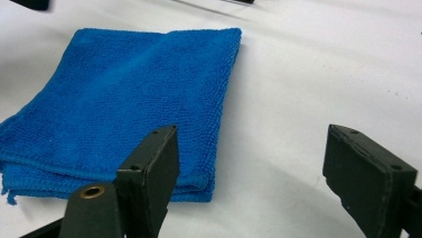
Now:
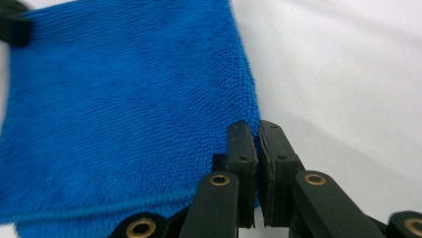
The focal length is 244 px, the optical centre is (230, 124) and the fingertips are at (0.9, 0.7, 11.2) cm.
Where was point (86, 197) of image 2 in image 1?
[69, 161]
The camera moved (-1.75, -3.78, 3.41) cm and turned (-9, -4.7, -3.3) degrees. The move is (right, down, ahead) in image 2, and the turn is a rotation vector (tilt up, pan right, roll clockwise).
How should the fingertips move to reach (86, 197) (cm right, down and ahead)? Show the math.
In image 1: (69, 161)
Lens distortion: small
Corrected for the turn = (69, 161) rotated by (9, 4.7, 3.3) degrees = (97, 113)
Parallax in y = 113 - 197 = -84 px
Pixels from centre = 113 - 124 = -11 px
Depth = (focal length · move down - pixels from centre · move ahead) / parallax = (244 · (-3.78) - (-11) · 3.41) / (-84) = (-922.32 - (-37.51)) / (-84) = -884.81 / (-84) = 10.5 cm
Right of the camera = (x - centre x) · depth / focal length = (86 - 230) · 10.5 / 244 = -6.2 cm
Down from the camera = (y - centre y) · depth / focal length = (197 - 124) · 10.5 / 244 = 3.1 cm
From the fingertips = (right, down, depth) - fingertips = (-6.2, 3.1, 10.5) - (0.9, 0.7, 11.2) = (-7.1, 2.4, -0.7) cm
If I closed now, would that point be between the fingertips? no
